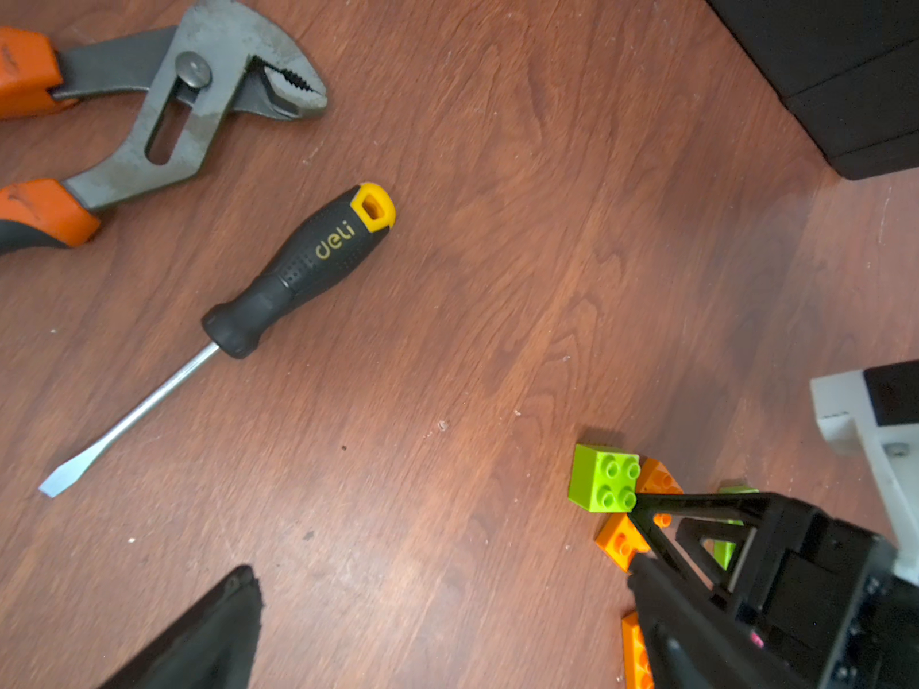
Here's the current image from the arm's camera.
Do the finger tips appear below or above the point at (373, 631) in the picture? above
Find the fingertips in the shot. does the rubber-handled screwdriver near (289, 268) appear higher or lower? higher
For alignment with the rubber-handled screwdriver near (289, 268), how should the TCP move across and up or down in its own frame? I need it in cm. 6.5 cm to the left, 4.6 cm up
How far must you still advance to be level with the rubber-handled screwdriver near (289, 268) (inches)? 3.5 in
